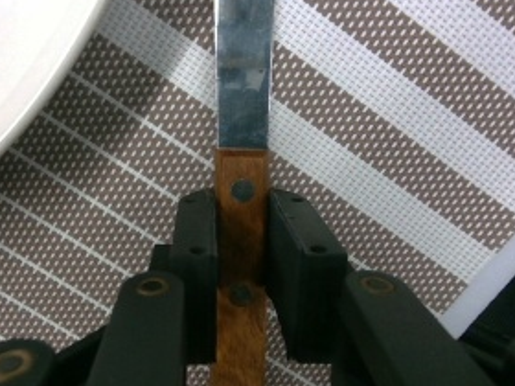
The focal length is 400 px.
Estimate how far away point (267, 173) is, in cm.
9.4
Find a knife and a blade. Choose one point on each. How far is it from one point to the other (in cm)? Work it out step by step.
Knife: at (247, 383), depth: about 9.8 cm
Blade: at (247, 87), depth: about 10.7 cm
Difference in the image plane: about 7.5 cm
Depth difference = 10.7 - 9.8 = 0.9 cm
Distance = sqrt(difference in the image plane^2 + depth difference^2) = sqrt(7.5^2 + 0.9^2) = 7.6 cm
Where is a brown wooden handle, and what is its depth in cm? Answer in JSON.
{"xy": [241, 164], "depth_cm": 9.4}
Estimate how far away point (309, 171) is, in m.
0.115
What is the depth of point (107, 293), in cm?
12.3
